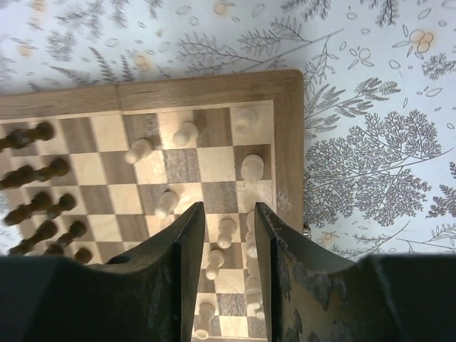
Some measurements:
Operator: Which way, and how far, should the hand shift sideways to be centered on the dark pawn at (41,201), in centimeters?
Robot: Left by 17.4 centimeters
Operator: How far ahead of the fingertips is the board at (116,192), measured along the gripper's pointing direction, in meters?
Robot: 0.070 meters
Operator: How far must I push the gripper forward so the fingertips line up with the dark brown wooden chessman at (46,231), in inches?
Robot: 1.9 inches
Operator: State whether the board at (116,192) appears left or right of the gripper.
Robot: Left
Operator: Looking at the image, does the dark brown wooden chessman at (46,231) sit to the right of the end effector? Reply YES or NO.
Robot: NO
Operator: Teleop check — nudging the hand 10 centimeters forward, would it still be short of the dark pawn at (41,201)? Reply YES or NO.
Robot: NO
